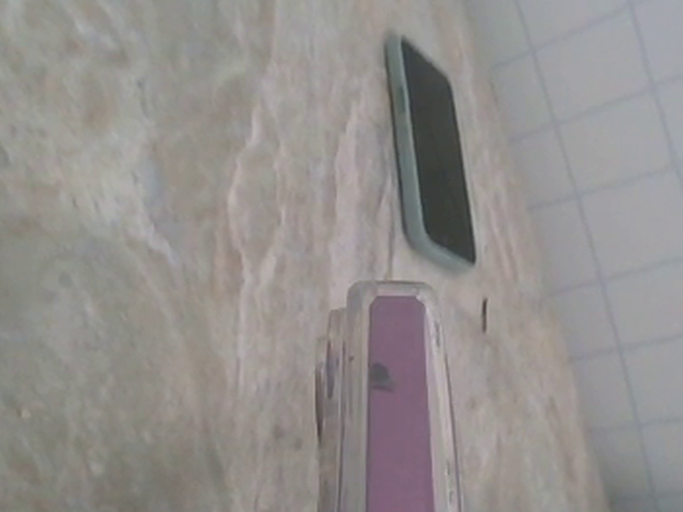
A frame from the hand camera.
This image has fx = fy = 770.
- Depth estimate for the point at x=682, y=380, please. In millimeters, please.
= 645
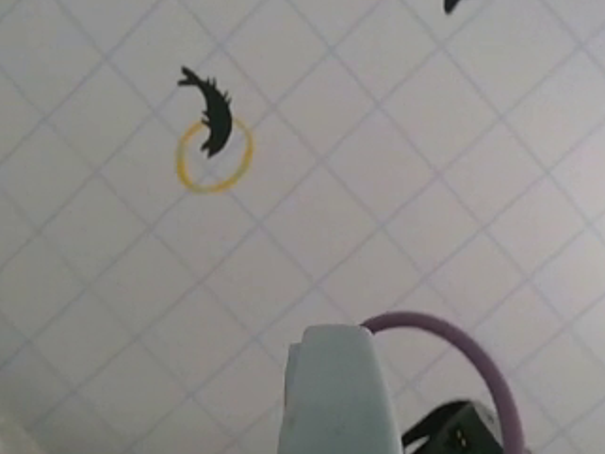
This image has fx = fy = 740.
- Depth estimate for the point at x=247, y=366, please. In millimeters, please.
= 725
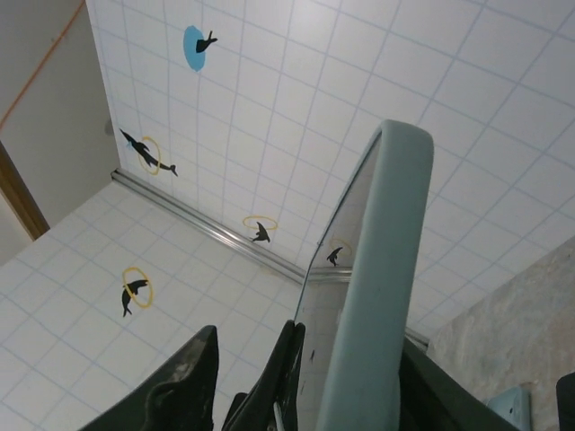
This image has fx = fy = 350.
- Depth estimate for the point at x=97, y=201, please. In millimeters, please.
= 944
